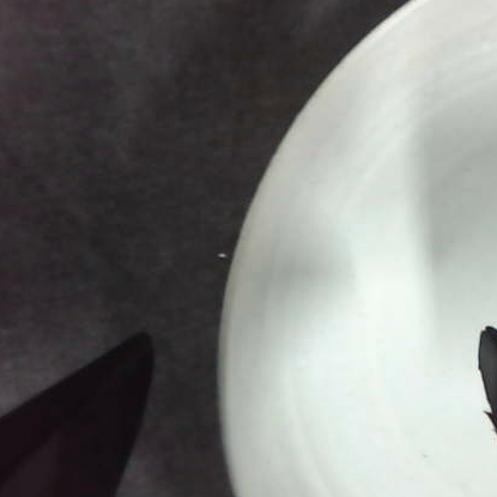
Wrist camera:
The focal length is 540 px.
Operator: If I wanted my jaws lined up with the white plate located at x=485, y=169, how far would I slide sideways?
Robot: 0.046 m right.
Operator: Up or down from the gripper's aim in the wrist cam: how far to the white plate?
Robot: 0.030 m up.
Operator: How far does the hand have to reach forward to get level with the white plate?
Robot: Approx. 0.041 m.
